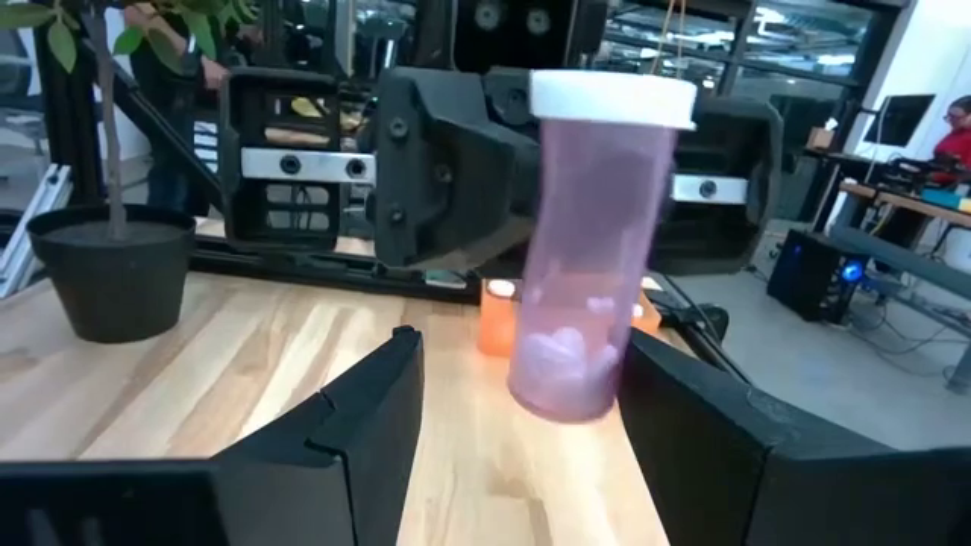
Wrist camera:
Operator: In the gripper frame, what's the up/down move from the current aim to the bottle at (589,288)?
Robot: 0.022 meters up
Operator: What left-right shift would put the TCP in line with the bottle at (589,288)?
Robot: 0.008 meters right
